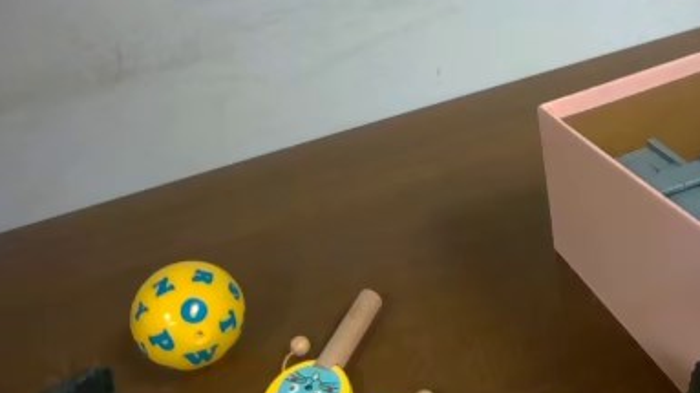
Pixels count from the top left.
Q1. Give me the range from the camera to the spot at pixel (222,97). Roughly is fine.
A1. 60 cm

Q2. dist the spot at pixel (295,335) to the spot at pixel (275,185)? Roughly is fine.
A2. 21 cm

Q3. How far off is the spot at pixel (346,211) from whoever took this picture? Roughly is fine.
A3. 49 cm

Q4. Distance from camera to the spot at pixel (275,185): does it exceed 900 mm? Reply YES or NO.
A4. NO

